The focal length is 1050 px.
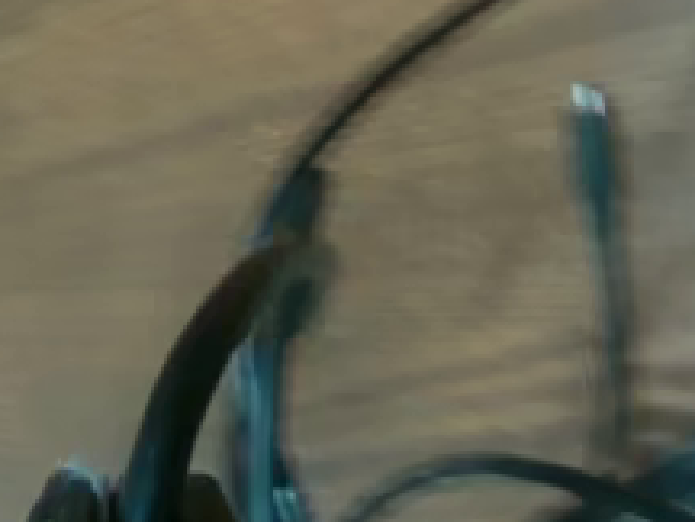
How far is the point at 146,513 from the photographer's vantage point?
3.23 inches

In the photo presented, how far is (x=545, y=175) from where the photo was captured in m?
0.317

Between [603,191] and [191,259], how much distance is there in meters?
0.187

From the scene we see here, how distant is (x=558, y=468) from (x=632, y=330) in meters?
0.050

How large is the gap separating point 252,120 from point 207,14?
49 millimetres

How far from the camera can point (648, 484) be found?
1.017 feet

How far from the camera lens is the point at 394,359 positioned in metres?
0.365

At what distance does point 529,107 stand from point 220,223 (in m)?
0.148

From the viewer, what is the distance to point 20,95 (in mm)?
513

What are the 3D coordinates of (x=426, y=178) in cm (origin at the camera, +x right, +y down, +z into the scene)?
(2.4, -2.7, 34.6)

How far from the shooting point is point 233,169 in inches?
16.06

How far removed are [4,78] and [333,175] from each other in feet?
0.777

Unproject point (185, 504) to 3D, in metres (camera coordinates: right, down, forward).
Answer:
(-0.013, 0.019, 0.085)

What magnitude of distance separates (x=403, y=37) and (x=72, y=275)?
0.230 metres

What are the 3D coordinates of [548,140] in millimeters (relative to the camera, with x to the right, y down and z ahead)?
(57, -36, 314)

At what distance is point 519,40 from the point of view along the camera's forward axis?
316mm

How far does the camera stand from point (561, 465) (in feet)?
1.073

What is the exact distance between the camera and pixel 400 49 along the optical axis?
346 millimetres
